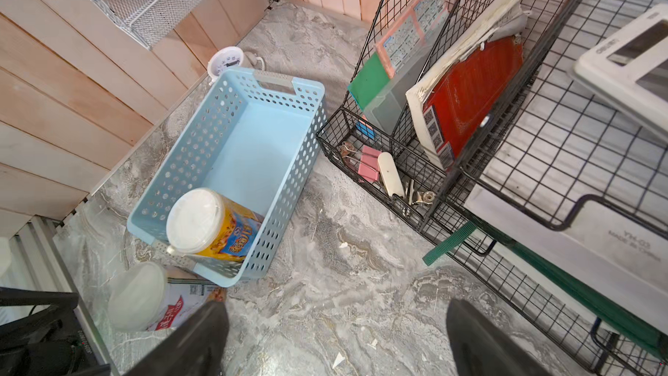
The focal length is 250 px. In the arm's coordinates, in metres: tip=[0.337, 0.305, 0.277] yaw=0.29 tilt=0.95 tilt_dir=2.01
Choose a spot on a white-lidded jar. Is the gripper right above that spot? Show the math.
White-lidded jar: at (212, 227)
Spot straight below the gripper: (381, 309)
Error right in the picture: about -0.166 m
Error up in the picture: about 0.072 m
Picture right, in the arm's axes = (cos(yaw), sin(yaw)) = (cos(0.29), sin(0.29)) = (0.958, 0.286)
Picture up, in the arm's axes = (-sin(yaw), cos(yaw)) = (-0.286, 0.958)
Move = error right * picture right + error up * picture up = -0.166 * (0.958, 0.286) + 0.072 * (-0.286, 0.958) = (-0.180, 0.021) m
New position = tip + move = (0.337, 0.305) + (-0.180, 0.021) = (0.157, 0.326) m
Distance to move = sqrt((-0.180)^2 + 0.021^2) = 0.181 m
Lined up (within 0.02 m)? 0.181 >= 0.02, so no
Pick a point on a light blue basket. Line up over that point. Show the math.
Light blue basket: at (246, 148)
Spot straight below the gripper: (381, 309)
Error right in the picture: about -0.242 m
Error up in the picture: about 0.258 m
Picture right, in the arm's axes = (cos(yaw), sin(yaw)) = (cos(0.29), sin(0.29)) = (0.958, 0.286)
Picture up, in the arm's axes = (-sin(yaw), cos(yaw)) = (-0.286, 0.958)
Move = error right * picture right + error up * picture up = -0.242 * (0.958, 0.286) + 0.258 * (-0.286, 0.958) = (-0.306, 0.178) m
New position = tip + move = (0.337, 0.305) + (-0.306, 0.178) = (0.031, 0.483) m
Distance to move = sqrt((-0.306)^2 + 0.178^2) = 0.354 m
Lined up already (within 0.02 m)? 0.354 >= 0.02, so no
